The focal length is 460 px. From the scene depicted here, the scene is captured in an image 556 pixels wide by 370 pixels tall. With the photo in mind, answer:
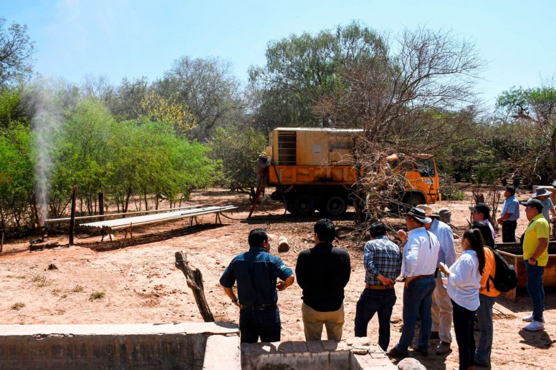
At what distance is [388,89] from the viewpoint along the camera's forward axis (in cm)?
1295

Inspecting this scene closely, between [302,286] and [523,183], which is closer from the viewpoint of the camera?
[302,286]

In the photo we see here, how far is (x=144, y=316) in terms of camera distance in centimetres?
636

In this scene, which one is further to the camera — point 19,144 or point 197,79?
point 197,79

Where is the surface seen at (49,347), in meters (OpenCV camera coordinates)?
(-2.07, 1.47, 4.12)

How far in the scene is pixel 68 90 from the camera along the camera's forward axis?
2620 cm

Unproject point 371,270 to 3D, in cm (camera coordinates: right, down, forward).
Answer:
(89, 82, 436)

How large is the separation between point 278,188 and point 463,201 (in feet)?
31.9

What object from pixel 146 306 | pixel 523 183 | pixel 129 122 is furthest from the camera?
pixel 523 183

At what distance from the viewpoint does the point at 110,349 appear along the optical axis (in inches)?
164

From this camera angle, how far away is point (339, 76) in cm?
2181

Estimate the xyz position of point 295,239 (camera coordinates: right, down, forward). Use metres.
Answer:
(0.44, 1.33, 11.13)

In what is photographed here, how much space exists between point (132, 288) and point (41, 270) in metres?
2.28

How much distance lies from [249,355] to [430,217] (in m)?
2.57

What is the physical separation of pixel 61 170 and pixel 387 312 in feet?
35.5

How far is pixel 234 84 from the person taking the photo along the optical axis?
3766 cm

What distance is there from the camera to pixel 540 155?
11.6 metres

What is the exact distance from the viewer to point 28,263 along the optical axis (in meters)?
9.23

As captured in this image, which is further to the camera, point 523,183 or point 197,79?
point 197,79

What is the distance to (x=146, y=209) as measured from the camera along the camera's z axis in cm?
1555

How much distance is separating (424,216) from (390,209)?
7127mm

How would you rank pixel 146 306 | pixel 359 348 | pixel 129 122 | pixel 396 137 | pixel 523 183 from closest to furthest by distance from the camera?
pixel 359 348
pixel 146 306
pixel 396 137
pixel 129 122
pixel 523 183

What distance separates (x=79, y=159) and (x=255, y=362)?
1135cm
